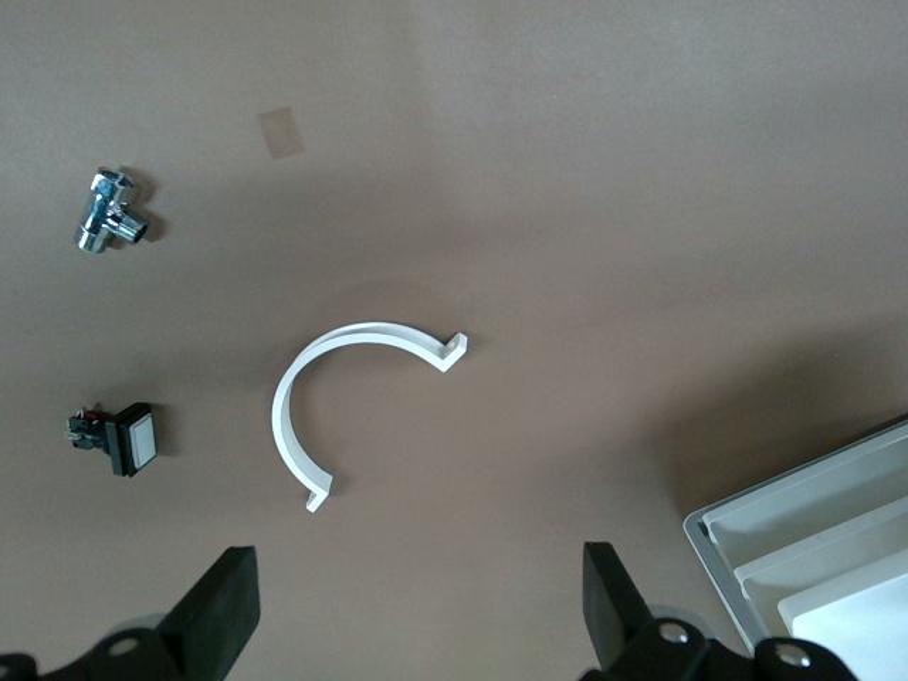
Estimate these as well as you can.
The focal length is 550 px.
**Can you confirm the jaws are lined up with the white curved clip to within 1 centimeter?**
no

